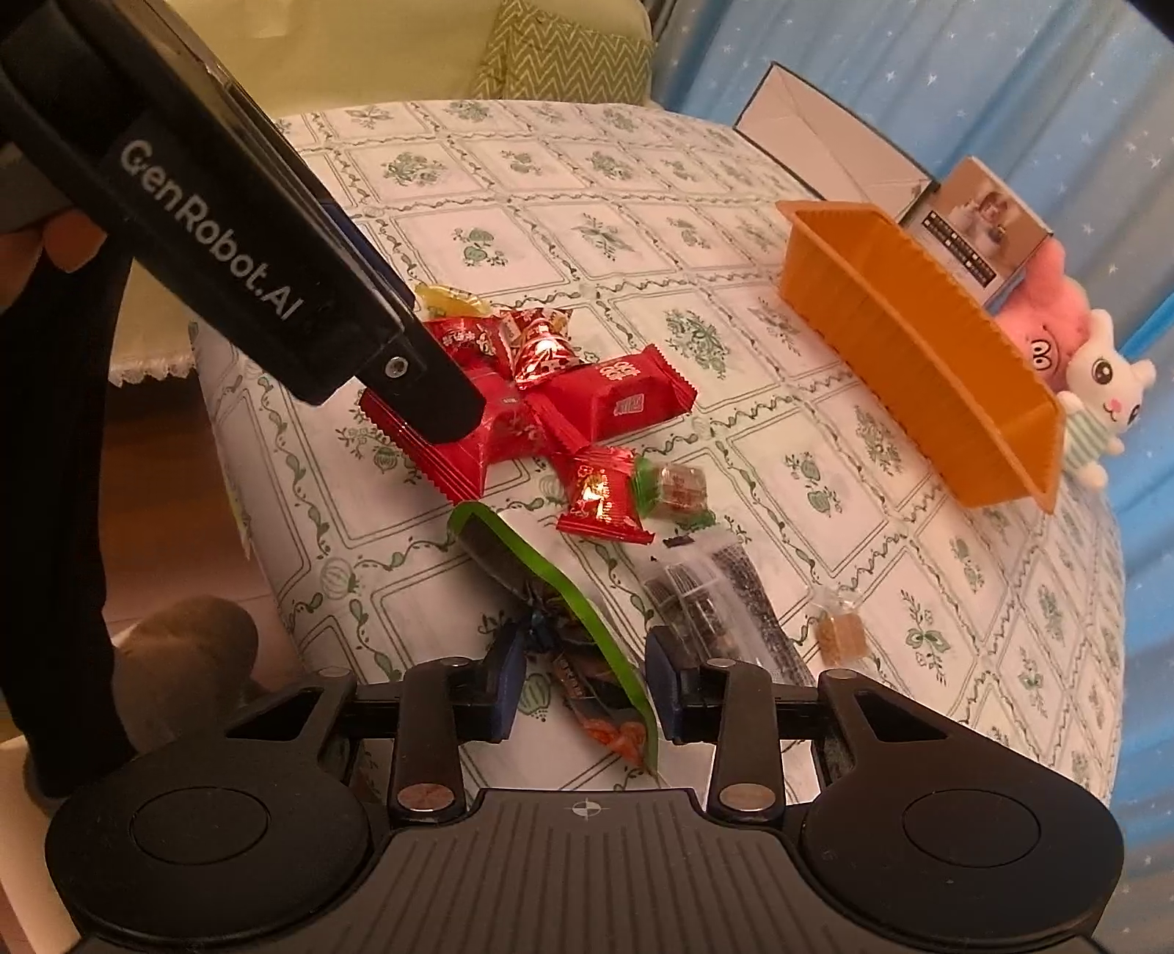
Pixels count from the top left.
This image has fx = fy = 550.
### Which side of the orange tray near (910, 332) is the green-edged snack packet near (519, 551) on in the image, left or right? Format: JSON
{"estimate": "left"}

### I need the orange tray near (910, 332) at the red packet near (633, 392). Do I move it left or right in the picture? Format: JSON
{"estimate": "left"}

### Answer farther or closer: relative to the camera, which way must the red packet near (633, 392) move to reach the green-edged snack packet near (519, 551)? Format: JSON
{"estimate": "closer"}

